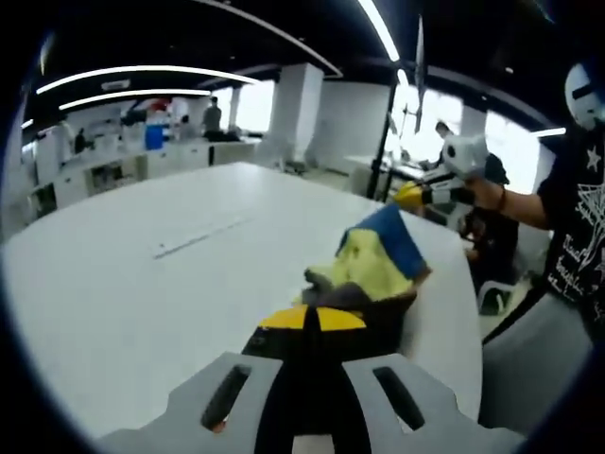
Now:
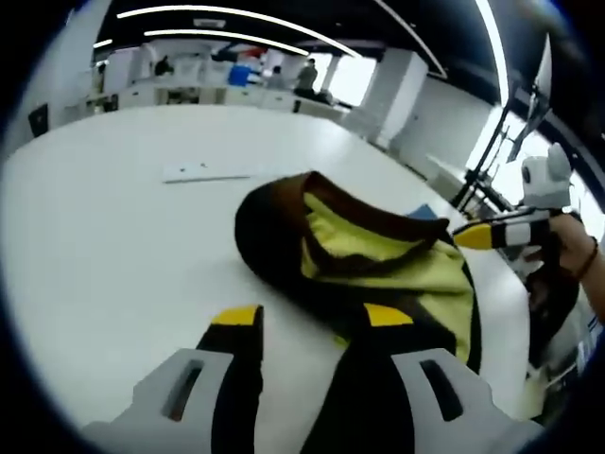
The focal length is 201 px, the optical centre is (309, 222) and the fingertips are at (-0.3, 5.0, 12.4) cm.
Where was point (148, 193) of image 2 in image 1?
[146, 272]
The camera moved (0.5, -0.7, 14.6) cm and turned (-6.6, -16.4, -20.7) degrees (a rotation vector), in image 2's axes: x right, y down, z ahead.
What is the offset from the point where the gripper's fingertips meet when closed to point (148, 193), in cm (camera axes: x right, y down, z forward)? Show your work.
Match in image 1: (146, 272)
Lens distortion: too large to triangulate
Estimated depth ≈ 18.8 cm
Right of the camera ≈ -19.9 cm
Down from the camera ≈ -3.6 cm
From the fingertips = (right, down, depth) - fingertips = (-19.9, -3.6, 18.8) - (-0.3, 5.0, 12.4) = (-19.6, -8.6, 6.4) cm
Between the fingers? no
